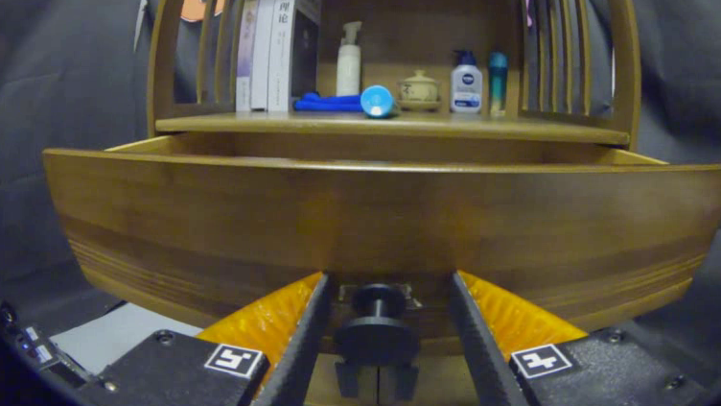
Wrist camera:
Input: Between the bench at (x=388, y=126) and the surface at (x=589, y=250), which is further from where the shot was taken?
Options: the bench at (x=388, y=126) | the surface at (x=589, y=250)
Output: the bench at (x=388, y=126)
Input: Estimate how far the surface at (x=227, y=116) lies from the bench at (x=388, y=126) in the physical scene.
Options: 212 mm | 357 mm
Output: 212 mm
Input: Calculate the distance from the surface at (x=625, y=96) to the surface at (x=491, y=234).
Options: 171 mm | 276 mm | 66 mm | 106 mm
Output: 276 mm
